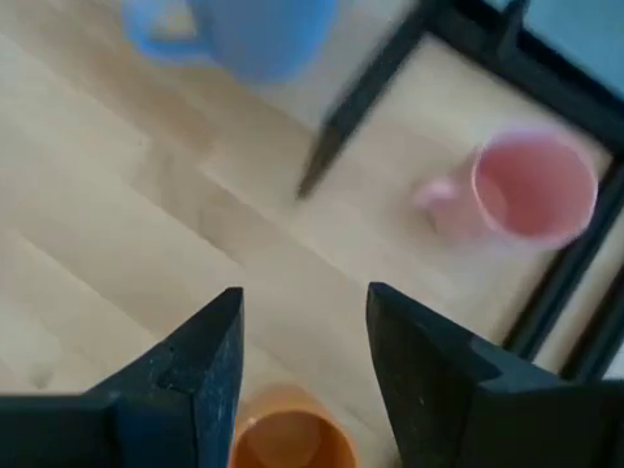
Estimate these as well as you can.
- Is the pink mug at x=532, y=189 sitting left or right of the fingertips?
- Right.
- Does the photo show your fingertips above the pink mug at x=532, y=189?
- No.
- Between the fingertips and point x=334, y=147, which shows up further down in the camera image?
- The fingertips.
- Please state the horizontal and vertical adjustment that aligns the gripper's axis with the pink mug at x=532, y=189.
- Right 8.3 inches; down 1.2 inches.
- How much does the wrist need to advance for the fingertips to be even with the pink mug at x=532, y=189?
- Approximately 9.5 inches.
